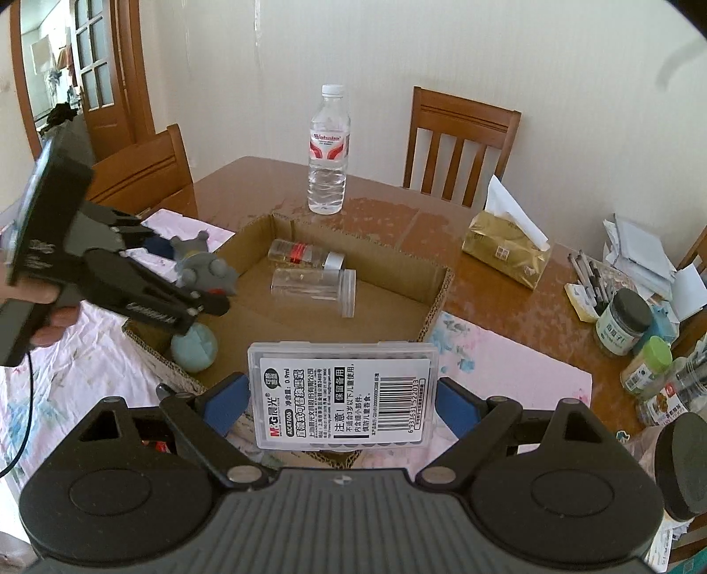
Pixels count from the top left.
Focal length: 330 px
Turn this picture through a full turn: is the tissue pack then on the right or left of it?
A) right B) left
A
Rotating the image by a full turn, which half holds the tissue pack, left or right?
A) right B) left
A
